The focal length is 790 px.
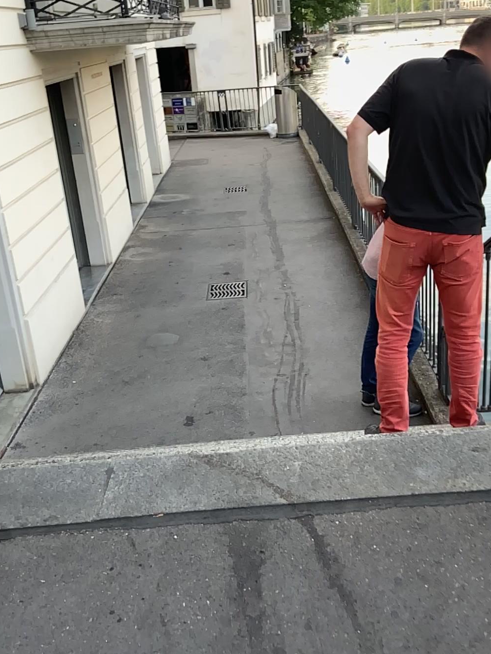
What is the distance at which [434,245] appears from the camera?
10.1 ft

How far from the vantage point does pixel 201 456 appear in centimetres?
259

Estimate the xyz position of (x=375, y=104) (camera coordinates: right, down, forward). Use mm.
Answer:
(503, -862, 3044)

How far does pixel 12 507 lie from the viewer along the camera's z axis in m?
2.34

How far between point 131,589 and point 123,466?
1.96ft

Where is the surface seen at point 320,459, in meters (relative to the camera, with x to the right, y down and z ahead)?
(0.23, 0.41, 2.41)

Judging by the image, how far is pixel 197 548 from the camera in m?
2.11

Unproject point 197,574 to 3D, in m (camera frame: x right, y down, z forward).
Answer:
(-0.12, 0.63, 2.01)

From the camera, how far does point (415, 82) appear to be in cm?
297

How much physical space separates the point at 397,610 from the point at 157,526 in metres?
0.72

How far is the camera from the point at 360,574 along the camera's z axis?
6.41ft

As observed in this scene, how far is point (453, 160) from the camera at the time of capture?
295cm

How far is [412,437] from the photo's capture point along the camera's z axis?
244cm

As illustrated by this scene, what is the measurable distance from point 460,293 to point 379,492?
46.0 inches

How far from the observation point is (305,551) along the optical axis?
2.05 m
